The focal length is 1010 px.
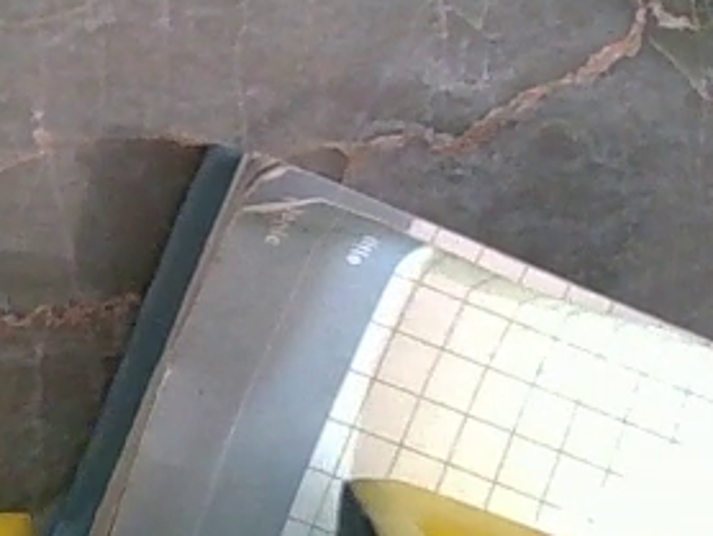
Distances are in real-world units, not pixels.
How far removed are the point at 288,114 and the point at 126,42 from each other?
0.069ft

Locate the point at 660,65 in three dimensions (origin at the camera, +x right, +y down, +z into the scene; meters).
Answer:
(0.042, -0.029, 0.148)

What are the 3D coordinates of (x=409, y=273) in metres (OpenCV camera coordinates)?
(0.005, 0.000, 0.108)

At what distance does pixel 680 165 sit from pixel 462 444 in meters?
0.064

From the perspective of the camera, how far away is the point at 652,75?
147 mm

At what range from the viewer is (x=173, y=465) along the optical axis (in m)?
0.099

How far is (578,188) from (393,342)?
48 millimetres

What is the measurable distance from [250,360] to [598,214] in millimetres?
66

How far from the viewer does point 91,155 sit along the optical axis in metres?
0.095

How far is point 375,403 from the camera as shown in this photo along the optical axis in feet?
0.348

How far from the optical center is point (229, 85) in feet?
0.341

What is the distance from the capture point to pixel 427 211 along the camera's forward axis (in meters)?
0.125

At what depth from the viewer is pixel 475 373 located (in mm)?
115

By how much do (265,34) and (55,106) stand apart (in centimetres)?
2.5

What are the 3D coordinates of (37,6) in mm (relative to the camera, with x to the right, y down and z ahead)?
(-29, -24, 89)

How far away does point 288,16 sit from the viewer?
0.349 feet

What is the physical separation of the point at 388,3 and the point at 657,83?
5.1cm

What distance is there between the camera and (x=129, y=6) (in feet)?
0.310
